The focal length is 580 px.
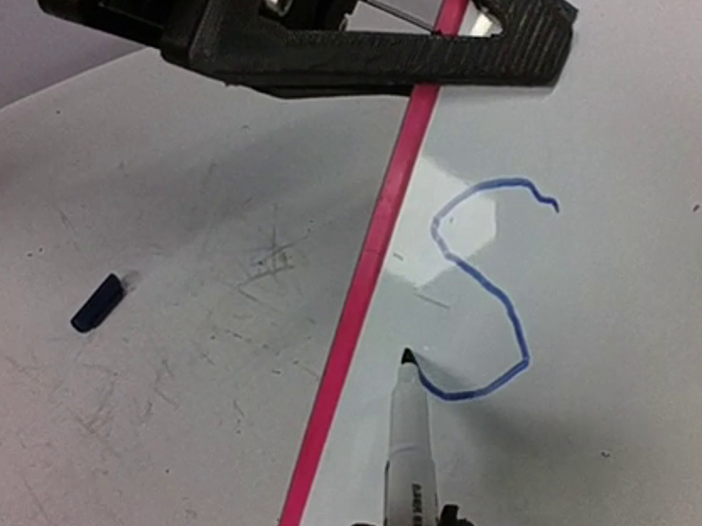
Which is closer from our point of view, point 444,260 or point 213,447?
point 444,260

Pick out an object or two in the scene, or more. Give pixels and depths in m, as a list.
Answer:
- white marker [409,466]: 0.105 m

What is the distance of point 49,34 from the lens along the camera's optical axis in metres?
0.52

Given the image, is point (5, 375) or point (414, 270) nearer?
point (414, 270)

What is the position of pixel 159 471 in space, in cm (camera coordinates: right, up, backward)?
(-10.0, -10.6, -27.6)

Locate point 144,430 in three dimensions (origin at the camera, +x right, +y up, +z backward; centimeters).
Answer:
(-11.2, -8.9, -29.2)

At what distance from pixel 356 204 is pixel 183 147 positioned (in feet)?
0.53

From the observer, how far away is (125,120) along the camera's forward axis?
1.623 ft

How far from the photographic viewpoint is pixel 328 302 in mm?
362

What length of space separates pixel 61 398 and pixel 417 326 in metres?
0.25

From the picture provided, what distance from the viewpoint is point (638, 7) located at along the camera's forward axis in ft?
0.37

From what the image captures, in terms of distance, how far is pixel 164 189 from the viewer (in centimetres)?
43.0

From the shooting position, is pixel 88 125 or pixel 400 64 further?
pixel 88 125

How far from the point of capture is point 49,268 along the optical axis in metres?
0.37

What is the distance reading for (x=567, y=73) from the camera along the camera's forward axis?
0.12m

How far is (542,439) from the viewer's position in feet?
0.44

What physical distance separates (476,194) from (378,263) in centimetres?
2.9

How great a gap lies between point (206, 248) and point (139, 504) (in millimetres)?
182
